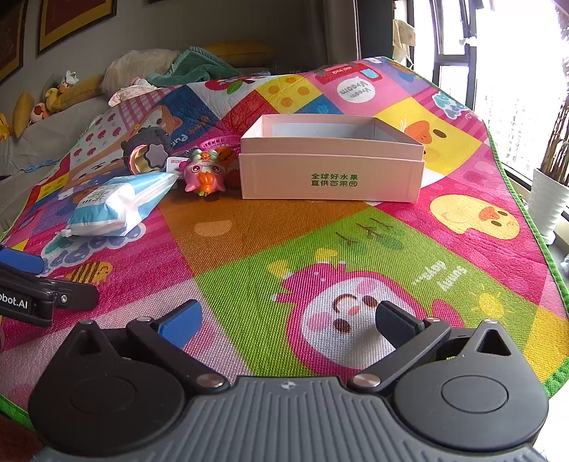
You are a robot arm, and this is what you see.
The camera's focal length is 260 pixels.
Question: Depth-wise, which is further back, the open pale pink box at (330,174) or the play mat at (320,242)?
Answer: the open pale pink box

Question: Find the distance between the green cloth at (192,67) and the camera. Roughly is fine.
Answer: ~86 centimeters

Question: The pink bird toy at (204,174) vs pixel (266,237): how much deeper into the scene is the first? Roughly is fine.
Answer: ~5 centimeters

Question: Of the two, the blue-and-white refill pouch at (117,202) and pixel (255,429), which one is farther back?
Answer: the blue-and-white refill pouch at (117,202)

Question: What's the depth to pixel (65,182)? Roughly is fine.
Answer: ~45 centimeters

